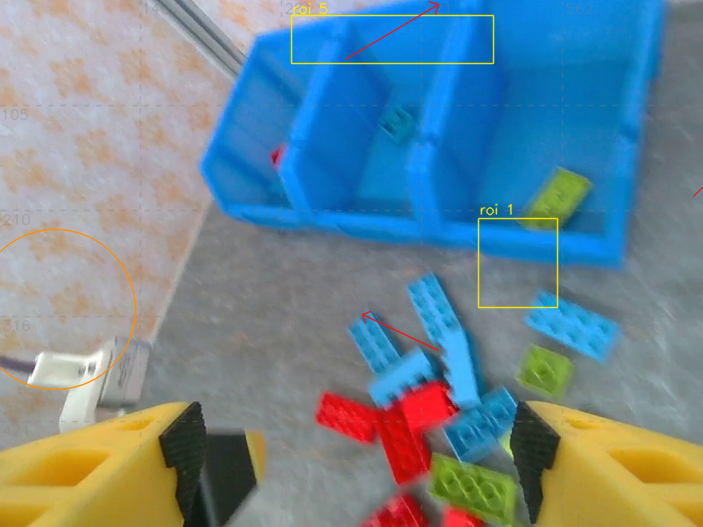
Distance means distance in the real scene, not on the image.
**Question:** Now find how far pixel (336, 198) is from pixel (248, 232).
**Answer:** 176 millimetres.

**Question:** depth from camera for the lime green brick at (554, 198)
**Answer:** 386 millimetres.

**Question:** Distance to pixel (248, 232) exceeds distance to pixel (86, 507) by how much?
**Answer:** 556 millimetres.

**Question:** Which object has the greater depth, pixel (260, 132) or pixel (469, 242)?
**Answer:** Pixel (260, 132).

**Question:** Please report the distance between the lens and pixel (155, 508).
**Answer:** 72 millimetres.

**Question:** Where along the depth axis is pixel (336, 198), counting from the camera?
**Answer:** 497 millimetres.

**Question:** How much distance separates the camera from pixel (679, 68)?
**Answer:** 387 millimetres.

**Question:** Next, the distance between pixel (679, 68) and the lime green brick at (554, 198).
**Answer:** 165 millimetres.

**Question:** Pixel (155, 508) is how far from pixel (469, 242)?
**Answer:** 338 millimetres.

